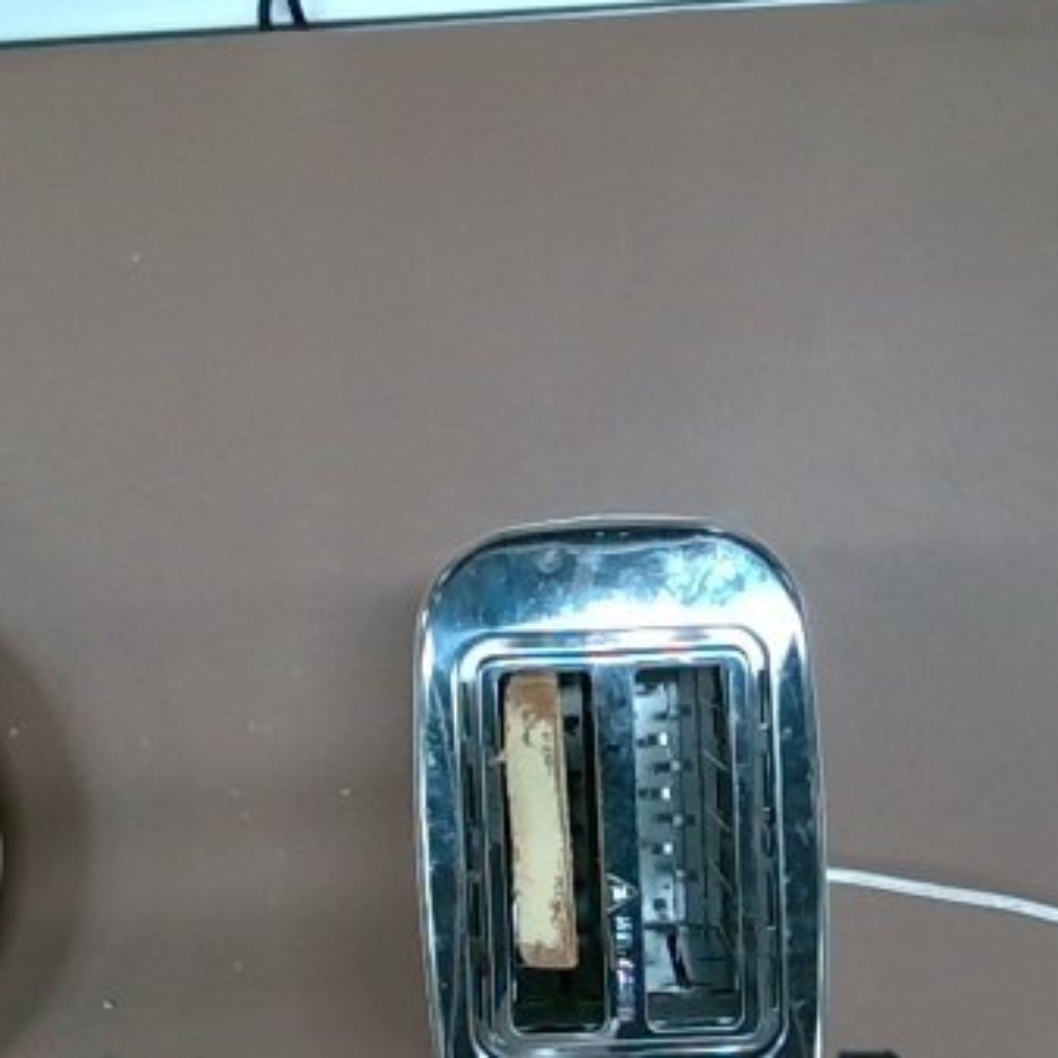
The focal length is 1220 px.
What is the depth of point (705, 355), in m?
0.638
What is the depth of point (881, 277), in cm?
63.6
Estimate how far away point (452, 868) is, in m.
0.461
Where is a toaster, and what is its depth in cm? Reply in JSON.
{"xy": [615, 618], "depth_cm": 45.5}
